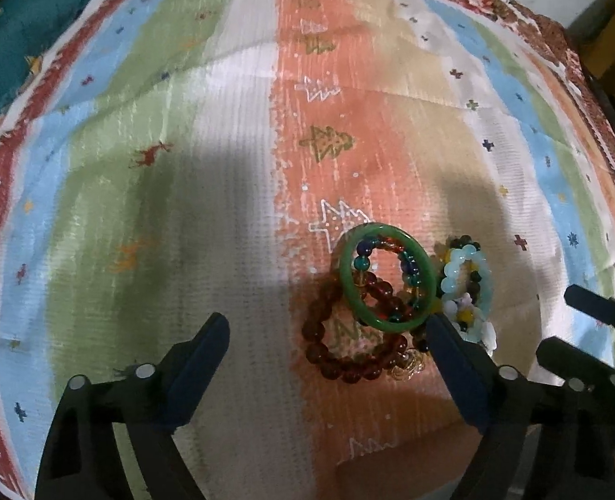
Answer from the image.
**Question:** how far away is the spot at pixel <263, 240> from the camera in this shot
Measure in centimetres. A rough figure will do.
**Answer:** 17 cm, roughly.

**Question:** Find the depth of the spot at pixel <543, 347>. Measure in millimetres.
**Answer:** I'd estimate 89 mm.

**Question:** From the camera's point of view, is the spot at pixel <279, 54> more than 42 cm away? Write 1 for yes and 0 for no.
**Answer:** 0

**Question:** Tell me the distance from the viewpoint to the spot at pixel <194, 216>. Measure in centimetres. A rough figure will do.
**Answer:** I'd say 17 cm.

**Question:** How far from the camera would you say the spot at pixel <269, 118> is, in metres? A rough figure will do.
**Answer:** The depth is 0.20 m.

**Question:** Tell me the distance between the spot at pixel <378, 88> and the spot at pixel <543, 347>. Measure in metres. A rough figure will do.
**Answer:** I'd say 0.26 m.

